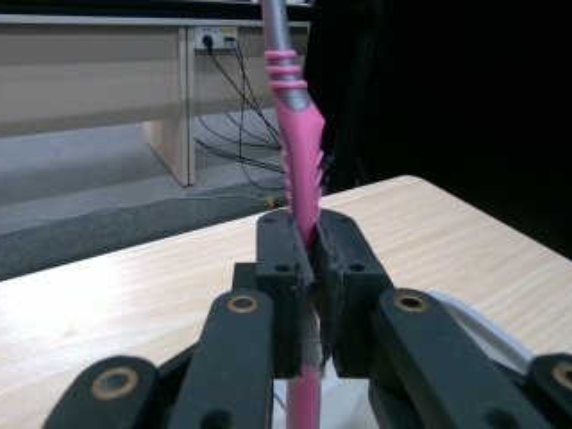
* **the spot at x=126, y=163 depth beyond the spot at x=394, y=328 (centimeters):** 184
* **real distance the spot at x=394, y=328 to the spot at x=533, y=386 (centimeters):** 2
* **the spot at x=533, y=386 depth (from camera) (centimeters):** 6
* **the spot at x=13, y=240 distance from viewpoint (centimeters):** 134
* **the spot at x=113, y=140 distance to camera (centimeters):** 212
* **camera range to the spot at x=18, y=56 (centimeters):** 119
